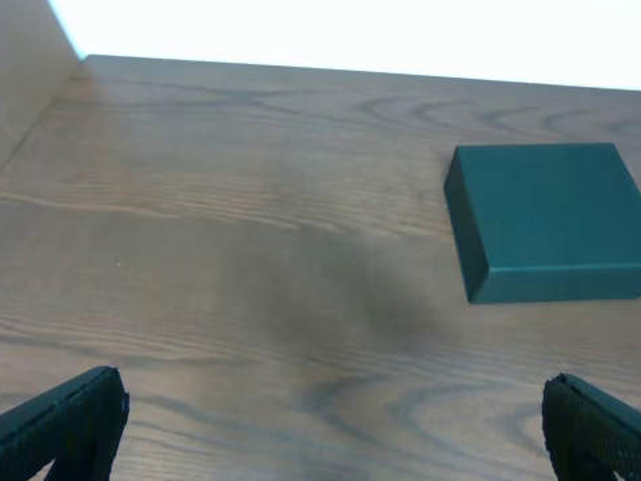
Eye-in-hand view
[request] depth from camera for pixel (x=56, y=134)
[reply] approx. 27.2in
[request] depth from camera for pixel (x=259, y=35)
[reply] approx. 28.6in
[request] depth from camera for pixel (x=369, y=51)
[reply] approx. 28.5in
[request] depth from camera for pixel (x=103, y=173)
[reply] approx. 25.2in
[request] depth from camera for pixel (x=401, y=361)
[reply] approx. 18.4in
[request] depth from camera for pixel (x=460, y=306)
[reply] approx. 19.8in
